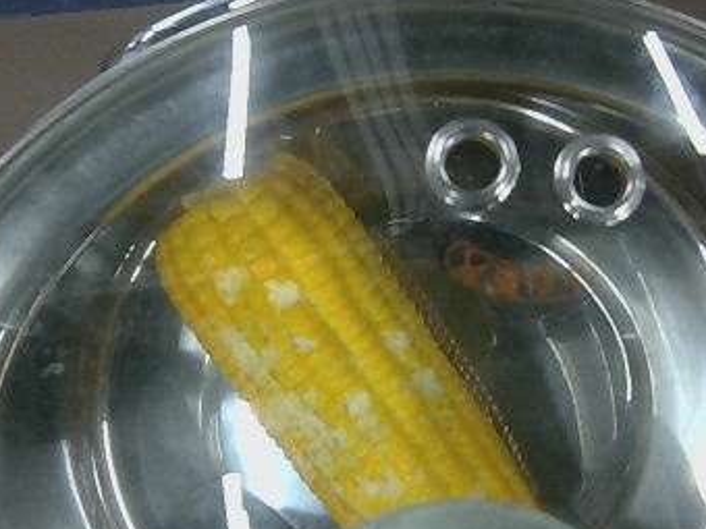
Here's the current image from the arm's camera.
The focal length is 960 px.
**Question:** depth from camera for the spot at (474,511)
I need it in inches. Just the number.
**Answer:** 6.3

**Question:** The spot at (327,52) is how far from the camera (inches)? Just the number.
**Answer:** 7.5

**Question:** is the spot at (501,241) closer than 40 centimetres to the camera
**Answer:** yep

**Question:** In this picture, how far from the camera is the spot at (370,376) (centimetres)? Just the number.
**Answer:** 22.7

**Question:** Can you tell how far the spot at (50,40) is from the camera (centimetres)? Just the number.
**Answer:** 30.5

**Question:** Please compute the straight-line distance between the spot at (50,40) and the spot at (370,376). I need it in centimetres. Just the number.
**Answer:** 15.7

